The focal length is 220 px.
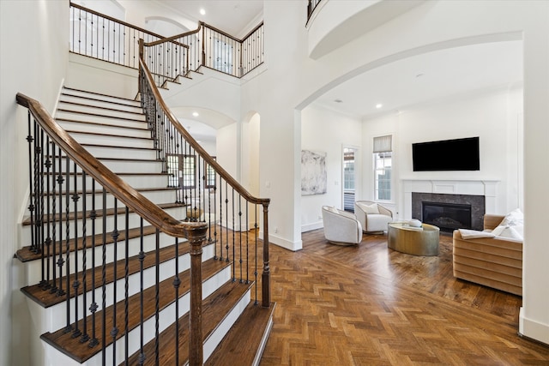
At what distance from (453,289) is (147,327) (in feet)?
10.9

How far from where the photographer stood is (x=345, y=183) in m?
7.76

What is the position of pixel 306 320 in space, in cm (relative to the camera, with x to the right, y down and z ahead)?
(31, 132, 213)

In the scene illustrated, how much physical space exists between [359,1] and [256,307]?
136 inches

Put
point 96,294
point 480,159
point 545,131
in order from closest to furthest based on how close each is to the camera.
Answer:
point 96,294 < point 545,131 < point 480,159

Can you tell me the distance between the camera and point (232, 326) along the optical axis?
1782mm

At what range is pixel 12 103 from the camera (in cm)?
142

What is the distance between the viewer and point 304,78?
3.83m

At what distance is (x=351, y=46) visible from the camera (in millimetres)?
3033

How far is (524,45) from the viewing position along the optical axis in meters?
1.91

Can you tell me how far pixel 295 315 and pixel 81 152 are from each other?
2174mm

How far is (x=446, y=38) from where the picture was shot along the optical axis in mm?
2244

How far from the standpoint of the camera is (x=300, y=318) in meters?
2.15

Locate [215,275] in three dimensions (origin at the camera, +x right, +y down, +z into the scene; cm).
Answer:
(-52, 82, 196)

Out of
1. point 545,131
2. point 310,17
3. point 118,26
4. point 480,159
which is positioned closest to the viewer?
point 545,131

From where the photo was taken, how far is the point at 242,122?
557cm

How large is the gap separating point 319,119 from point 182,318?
5.57m

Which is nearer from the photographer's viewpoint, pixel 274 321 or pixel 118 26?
pixel 274 321

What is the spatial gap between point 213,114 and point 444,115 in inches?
232

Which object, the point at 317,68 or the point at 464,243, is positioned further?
the point at 317,68

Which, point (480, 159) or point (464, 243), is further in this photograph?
point (480, 159)

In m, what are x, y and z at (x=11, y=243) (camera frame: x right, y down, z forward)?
(-1.63, 0.38, 1.37)

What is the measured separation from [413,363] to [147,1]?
916cm
